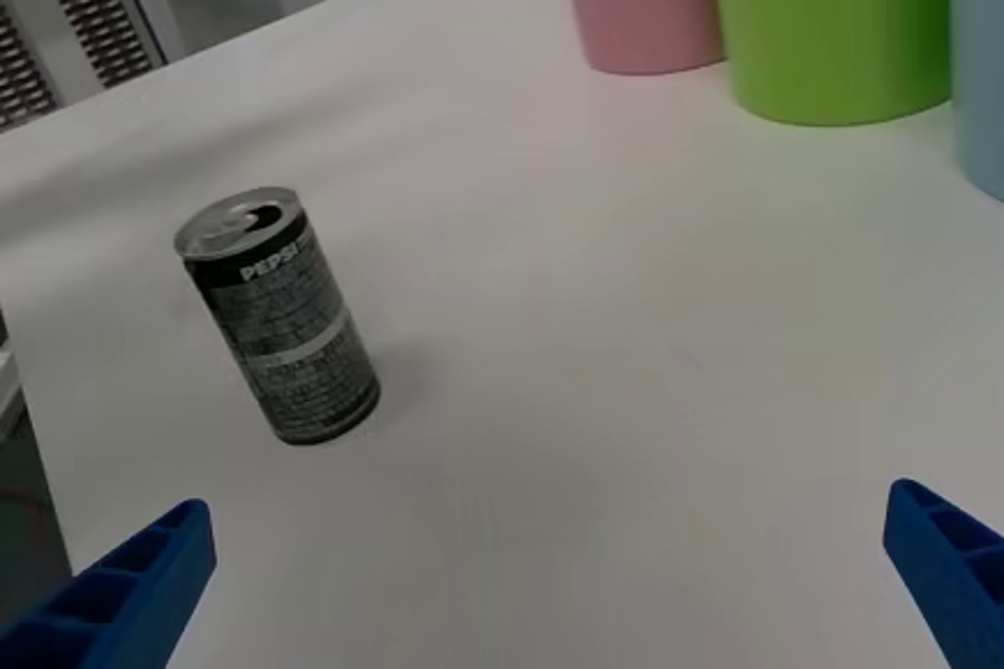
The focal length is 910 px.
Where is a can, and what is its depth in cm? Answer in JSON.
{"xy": [282, 314], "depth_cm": 35.7}
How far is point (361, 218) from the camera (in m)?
0.573
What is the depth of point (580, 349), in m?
0.410
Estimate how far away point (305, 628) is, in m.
0.313
